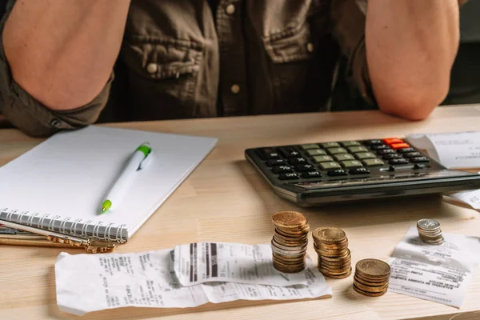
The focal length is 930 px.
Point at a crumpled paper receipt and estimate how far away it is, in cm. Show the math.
Pixel: (166, 283)
Endpoints: (55, 281), (324, 278)
Apparent size = sqrt((324 - 55)^2 + (281 - 278)^2) = 269 px
True size ≈ 17.7 cm
Depth = focal length * true size / apparent size = 930 * 17.7 / 269 = 61.2 cm
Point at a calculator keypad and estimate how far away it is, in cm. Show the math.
Pixel: (342, 158)
Endpoints: (265, 163), (426, 157)
Apparent size = sqrt((426 - 265)^2 + (163 - 157)^2) = 161 px
True size ≈ 13.3 cm
Depth = focal length * true size / apparent size = 930 * 13.3 / 161 = 76.8 cm
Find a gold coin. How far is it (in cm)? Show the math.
Pixel: (373, 269)
Endpoints: (355, 267), (390, 270)
Apparent size = sqrt((390 - 355)^2 + (270 - 267)^2) = 35 px
True size ≈ 2.3 cm
Depth = focal length * true size / apparent size = 930 * 2.3 / 35 = 61.1 cm
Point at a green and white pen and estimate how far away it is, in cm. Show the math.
Pixel: (127, 176)
Endpoints: (102, 213), (149, 143)
Apparent size = sqrt((149 - 102)^2 + (213 - 143)^2) = 84 px
True size ≈ 6.7 cm
Depth = focal length * true size / apparent size = 930 * 6.7 / 84 = 74.2 cm
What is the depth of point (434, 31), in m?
0.906
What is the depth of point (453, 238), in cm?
66.8
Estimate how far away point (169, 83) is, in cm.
101.7
